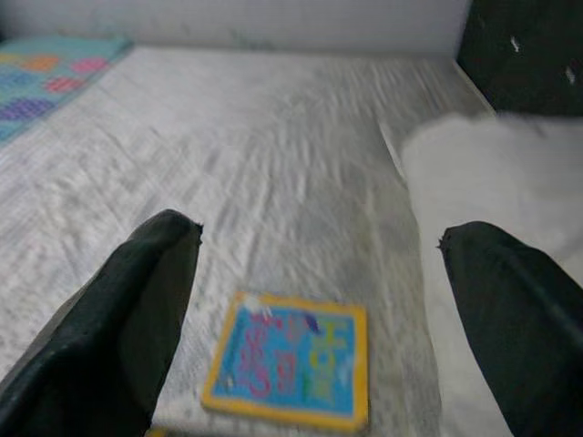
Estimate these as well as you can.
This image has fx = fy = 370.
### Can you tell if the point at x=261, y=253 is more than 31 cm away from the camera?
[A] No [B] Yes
[B]

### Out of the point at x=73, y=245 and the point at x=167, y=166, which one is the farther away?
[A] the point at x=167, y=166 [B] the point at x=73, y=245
[A]

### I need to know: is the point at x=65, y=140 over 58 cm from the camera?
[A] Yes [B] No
[A]

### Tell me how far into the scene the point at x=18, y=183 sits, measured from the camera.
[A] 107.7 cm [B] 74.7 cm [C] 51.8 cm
[B]

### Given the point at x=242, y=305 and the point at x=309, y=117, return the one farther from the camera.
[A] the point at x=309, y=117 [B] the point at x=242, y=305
[A]

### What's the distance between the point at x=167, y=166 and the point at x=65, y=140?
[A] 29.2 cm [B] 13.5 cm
[A]

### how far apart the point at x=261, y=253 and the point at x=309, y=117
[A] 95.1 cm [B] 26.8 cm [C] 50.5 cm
[C]

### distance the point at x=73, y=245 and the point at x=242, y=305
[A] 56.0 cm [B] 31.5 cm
[B]

